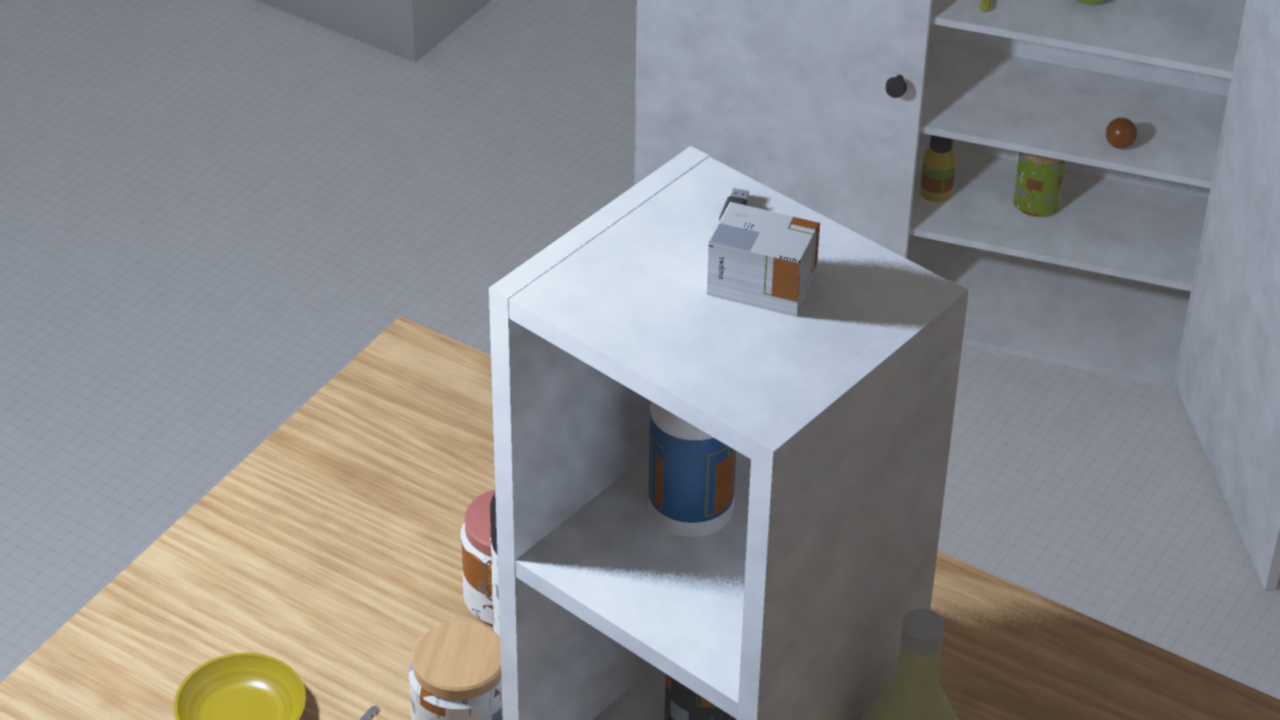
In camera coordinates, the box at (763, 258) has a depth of 182 cm.
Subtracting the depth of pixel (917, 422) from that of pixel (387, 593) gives 47 cm.
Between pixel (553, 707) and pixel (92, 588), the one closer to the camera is pixel (553, 707).
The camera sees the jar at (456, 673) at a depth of 216 cm.
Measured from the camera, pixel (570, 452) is 202 cm away.
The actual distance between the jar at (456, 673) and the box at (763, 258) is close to 52 cm.
